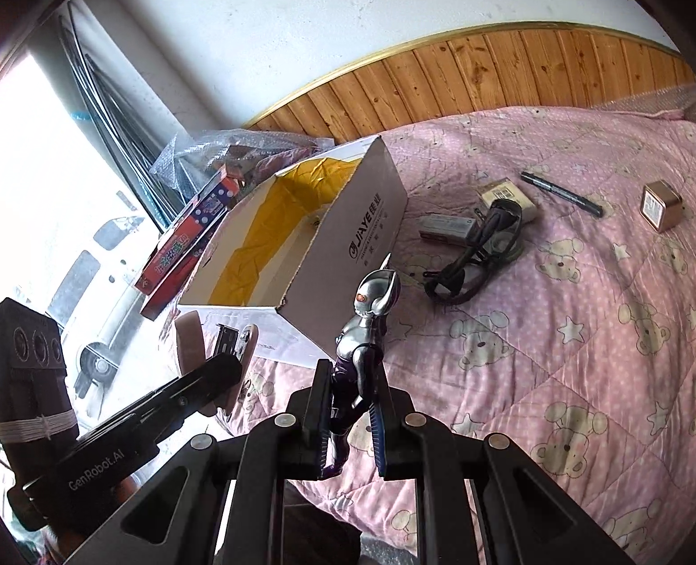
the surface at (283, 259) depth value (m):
0.495
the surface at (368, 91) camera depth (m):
0.639
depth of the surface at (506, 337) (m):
0.220
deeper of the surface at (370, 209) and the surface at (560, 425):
surface at (370, 209)
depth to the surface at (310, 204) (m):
0.521
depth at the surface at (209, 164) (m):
0.915
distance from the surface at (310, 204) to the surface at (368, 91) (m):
0.425
